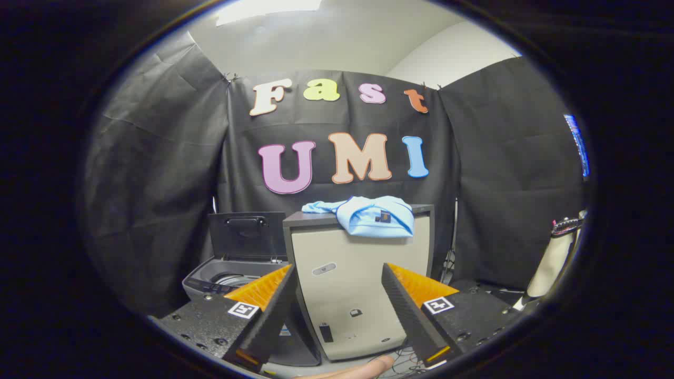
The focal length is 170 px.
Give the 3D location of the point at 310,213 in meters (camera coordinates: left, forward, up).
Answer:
(0.087, 0.479, -0.057)

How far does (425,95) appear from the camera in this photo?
39.86 inches

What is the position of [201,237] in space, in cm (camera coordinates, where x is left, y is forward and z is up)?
(63.8, 57.5, -21.3)

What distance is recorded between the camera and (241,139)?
0.80m

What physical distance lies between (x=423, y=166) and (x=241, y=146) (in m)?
1.05

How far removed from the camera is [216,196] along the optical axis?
2.387ft

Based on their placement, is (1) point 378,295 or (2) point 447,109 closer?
(1) point 378,295

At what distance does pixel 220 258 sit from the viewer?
537 mm

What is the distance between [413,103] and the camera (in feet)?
3.19

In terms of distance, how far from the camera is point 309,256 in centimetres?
34.7

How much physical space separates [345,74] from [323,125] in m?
0.55

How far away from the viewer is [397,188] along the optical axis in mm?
915

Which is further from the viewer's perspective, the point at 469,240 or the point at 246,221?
the point at 469,240

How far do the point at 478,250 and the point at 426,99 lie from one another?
1.32 metres

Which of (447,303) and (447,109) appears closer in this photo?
(447,303)

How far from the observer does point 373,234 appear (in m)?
0.34

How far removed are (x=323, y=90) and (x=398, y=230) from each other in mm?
1007
